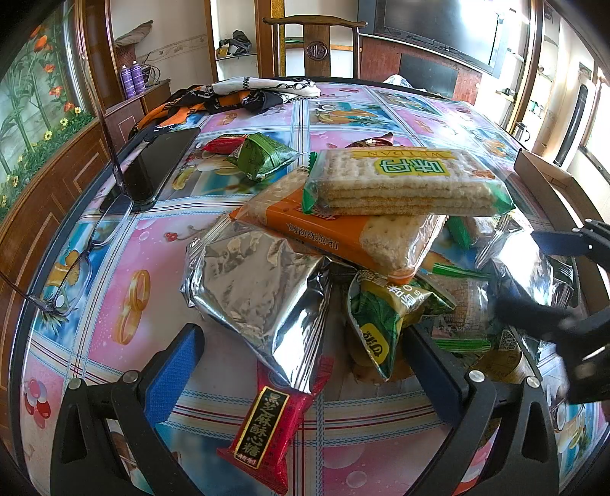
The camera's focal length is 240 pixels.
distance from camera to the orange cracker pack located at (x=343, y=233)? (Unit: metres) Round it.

0.11 m

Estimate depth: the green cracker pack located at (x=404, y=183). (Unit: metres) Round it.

0.09 m

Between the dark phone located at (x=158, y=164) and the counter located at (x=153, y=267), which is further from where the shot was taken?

The dark phone

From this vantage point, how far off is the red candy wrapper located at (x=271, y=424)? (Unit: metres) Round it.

0.07 m

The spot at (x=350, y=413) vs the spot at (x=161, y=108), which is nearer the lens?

The spot at (x=350, y=413)

